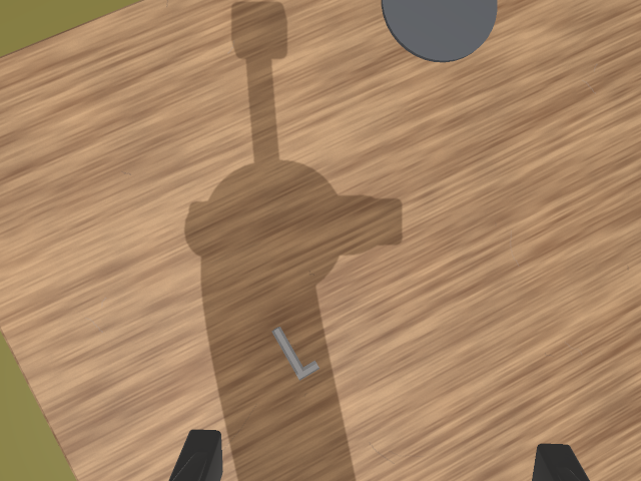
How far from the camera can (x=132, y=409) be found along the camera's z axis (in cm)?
37.0

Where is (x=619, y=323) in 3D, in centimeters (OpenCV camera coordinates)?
(22.2, 6.1, 42.1)

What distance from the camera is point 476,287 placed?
406mm

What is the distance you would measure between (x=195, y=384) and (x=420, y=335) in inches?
6.18

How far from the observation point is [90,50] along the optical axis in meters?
0.37

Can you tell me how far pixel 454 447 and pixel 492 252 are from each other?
141 millimetres

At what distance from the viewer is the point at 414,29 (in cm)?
40.0

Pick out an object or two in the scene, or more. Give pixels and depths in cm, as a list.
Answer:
- coaster (440, 26): 40.2 cm
- hex key (292, 356): 38.0 cm

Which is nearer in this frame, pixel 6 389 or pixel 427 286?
pixel 427 286

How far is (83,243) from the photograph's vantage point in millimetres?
368

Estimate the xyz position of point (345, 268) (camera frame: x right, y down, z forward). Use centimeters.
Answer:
(1.7, 1.9, 39.2)

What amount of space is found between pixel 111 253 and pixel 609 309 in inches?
14.02

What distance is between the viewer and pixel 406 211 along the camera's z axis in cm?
40.0

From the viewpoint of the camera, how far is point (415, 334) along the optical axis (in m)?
0.40

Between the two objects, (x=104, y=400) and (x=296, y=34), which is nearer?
(x=104, y=400)

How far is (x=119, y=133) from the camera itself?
37.3 cm

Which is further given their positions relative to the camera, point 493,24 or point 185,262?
point 493,24

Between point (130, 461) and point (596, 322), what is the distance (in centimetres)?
34.1
